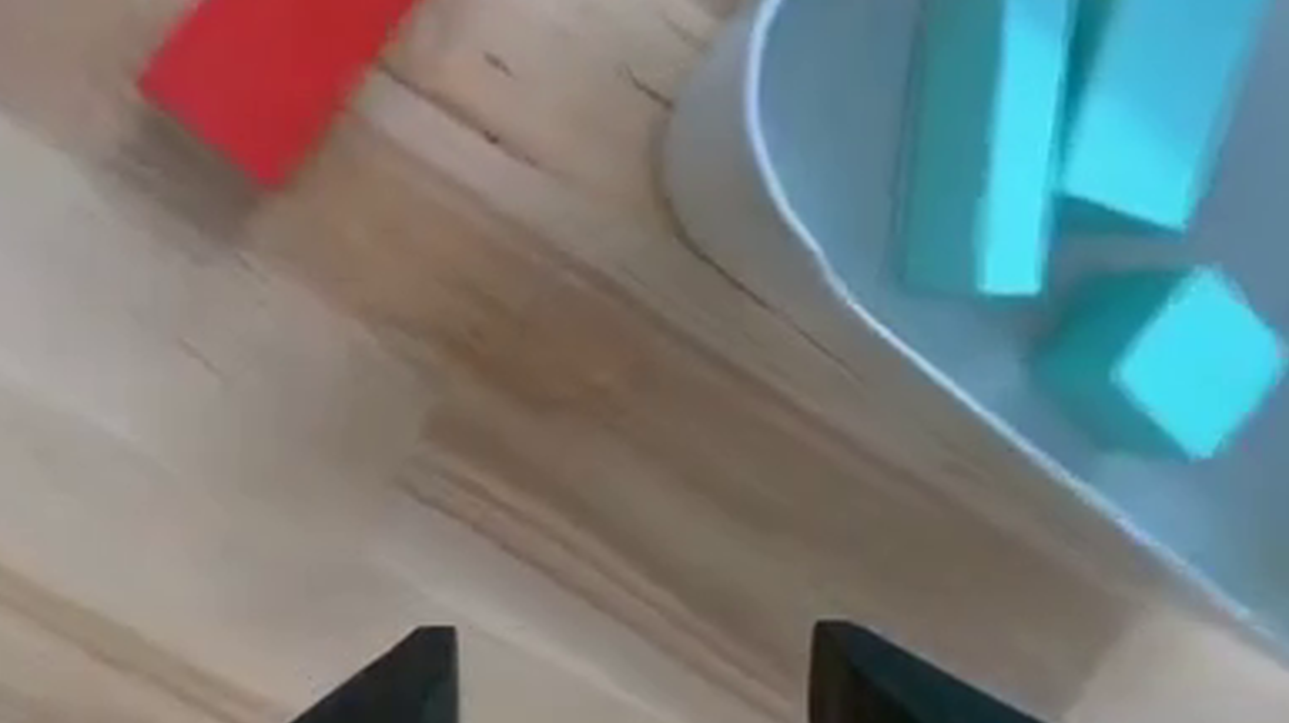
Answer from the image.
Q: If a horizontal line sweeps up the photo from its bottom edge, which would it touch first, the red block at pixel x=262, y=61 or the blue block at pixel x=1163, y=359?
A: the blue block
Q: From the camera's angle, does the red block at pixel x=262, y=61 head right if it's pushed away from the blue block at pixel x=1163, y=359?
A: no
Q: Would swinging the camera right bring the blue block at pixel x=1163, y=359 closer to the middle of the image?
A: yes
